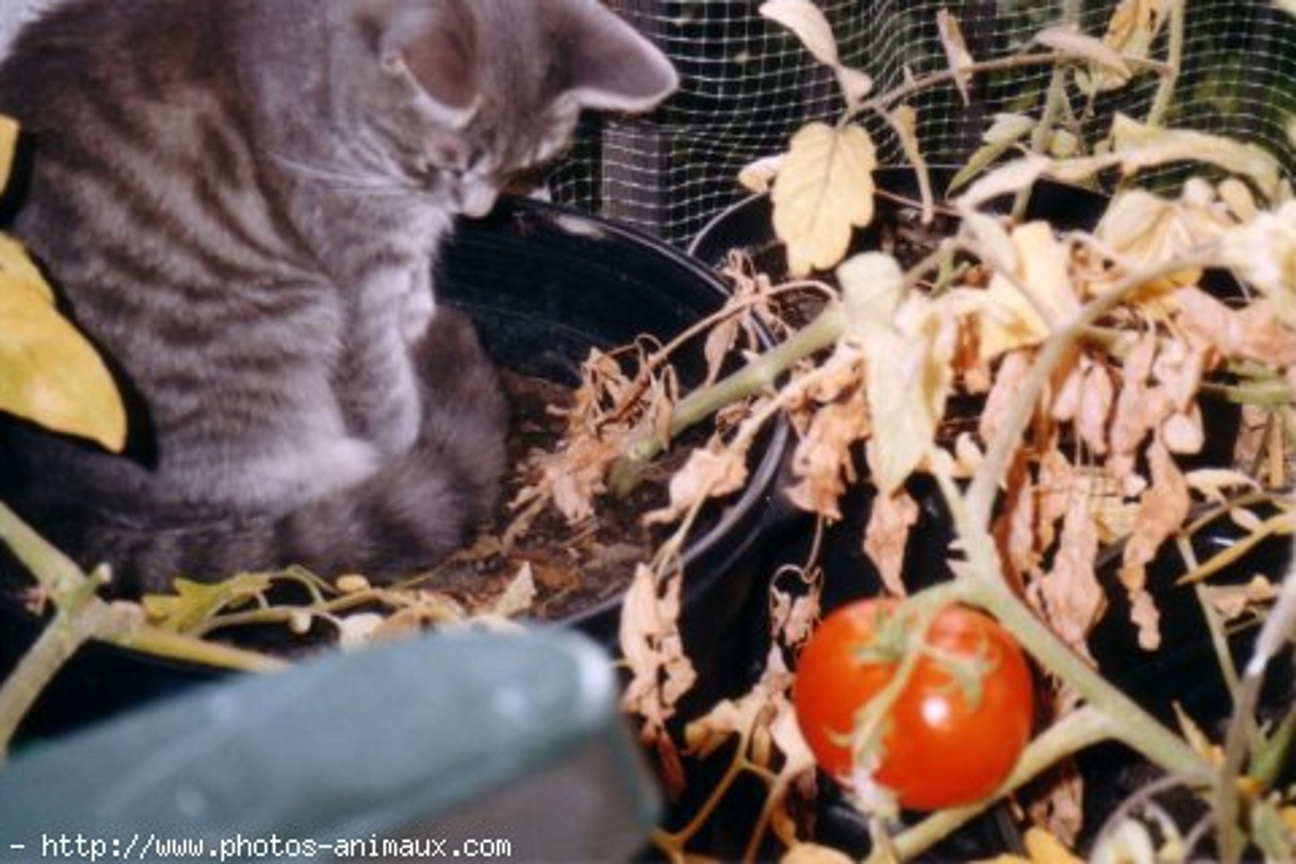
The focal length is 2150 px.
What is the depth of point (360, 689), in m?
0.422
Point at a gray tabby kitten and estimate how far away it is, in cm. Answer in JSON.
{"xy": [292, 233], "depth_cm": 85.3}
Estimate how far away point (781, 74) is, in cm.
98.5
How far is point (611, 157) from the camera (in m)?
0.988
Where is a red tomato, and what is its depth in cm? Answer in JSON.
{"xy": [930, 711], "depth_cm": 57.7}
